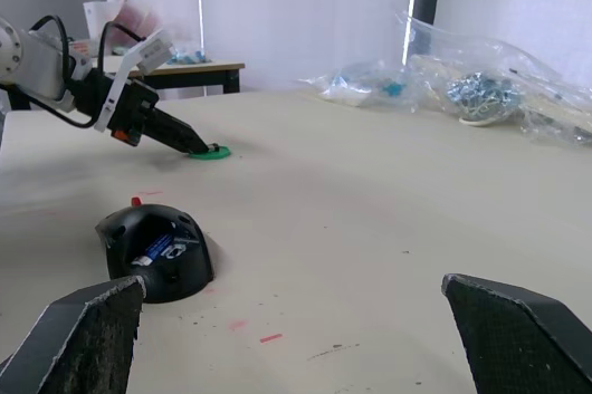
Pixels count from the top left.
**Question:** Does the mouse stretch wider than 11 centimeters?
**Answer:** No.

**Question:** Estimate the camera's range to the mouse. A rough figure will do.
**Answer:** ~26 centimeters.

